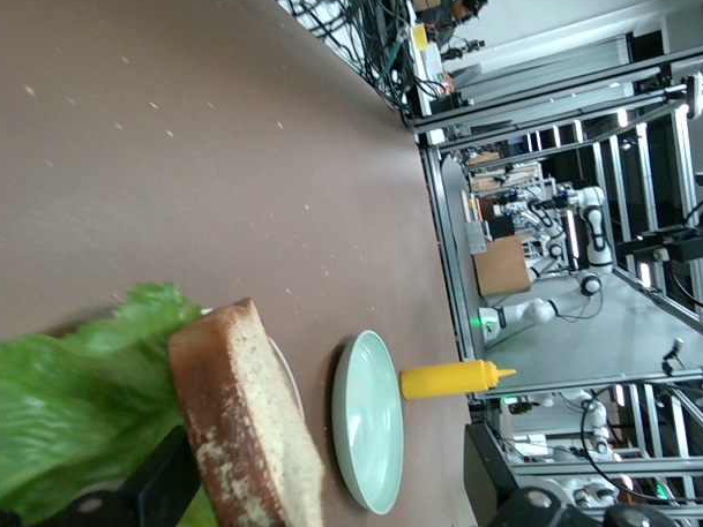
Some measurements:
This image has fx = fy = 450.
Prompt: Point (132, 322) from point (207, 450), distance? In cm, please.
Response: 9.7

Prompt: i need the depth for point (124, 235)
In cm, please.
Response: 25.1

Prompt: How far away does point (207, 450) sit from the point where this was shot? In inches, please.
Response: 4.7

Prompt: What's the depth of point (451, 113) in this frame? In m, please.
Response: 1.403

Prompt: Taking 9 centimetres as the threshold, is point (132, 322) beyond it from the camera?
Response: Yes.

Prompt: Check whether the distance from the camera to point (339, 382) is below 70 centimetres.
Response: Yes.

